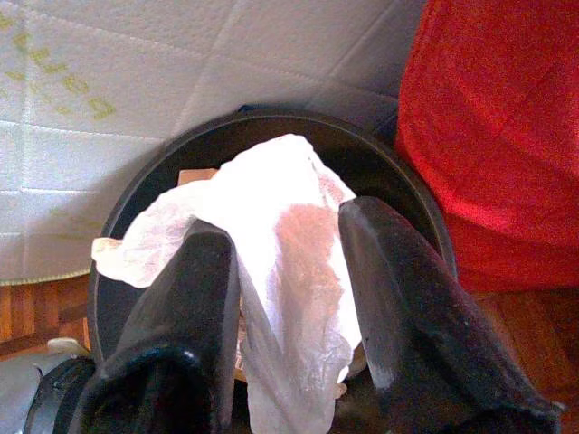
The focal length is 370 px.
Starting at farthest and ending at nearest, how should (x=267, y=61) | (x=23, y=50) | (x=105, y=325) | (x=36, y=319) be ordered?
(x=36, y=319)
(x=105, y=325)
(x=267, y=61)
(x=23, y=50)

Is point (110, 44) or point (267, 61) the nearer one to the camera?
point (110, 44)

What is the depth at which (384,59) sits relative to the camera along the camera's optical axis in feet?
0.98

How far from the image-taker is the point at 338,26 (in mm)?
251

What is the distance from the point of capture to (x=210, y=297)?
6.5 cm

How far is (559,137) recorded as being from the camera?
15.3 cm

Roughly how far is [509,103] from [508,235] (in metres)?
0.12

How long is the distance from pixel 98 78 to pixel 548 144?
0.26 metres

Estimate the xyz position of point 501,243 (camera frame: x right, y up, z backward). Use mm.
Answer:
(164, -20, -269)

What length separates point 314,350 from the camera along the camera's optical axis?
4.03 inches

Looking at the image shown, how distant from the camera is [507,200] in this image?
0.21m

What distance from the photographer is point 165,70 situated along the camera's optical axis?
0.806 feet

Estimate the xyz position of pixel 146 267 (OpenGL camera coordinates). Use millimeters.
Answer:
(-40, -15, -107)

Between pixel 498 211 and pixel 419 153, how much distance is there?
0.06m

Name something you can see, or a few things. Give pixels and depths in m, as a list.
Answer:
- white tissue [271, 235]: 0.103 m

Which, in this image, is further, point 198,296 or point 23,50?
point 23,50

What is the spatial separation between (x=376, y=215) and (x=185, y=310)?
47mm

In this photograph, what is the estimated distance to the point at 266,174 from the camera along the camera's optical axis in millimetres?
107
